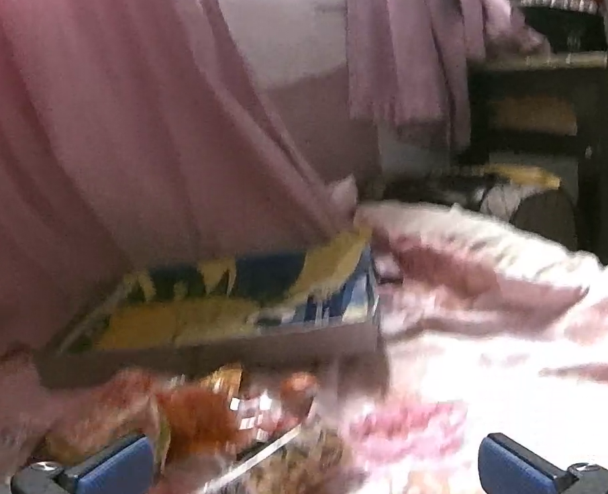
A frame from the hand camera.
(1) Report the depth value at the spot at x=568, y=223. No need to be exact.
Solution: I'd estimate 69cm.
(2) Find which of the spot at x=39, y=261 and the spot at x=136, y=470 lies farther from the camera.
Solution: The spot at x=39, y=261 sits farther back.
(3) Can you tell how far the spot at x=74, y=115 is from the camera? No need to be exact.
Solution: Looks like 59cm.
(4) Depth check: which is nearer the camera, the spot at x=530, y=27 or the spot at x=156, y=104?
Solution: The spot at x=156, y=104 sits closer.
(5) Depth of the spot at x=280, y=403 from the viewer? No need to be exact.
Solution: 39cm.
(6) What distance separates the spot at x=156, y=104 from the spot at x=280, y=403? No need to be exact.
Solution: My estimate is 45cm.
